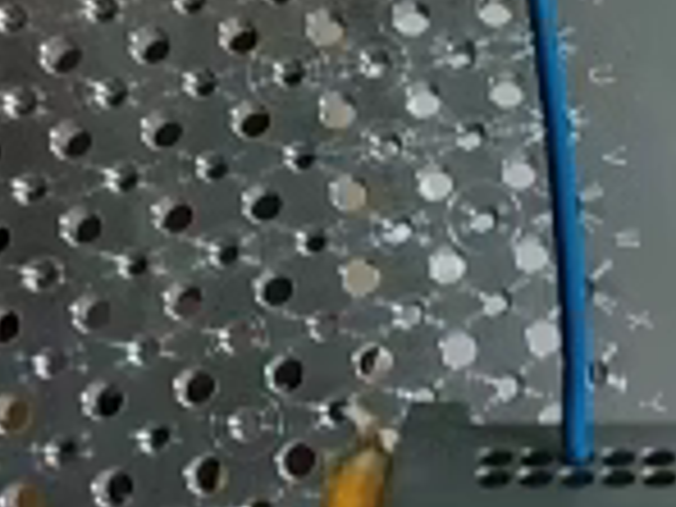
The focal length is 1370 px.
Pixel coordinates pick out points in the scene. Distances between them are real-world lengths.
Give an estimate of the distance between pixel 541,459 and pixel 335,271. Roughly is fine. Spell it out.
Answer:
Twenty centimetres
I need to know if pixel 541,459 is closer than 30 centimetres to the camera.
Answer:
Yes
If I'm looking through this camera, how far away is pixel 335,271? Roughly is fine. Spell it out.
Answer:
Thirty-two centimetres
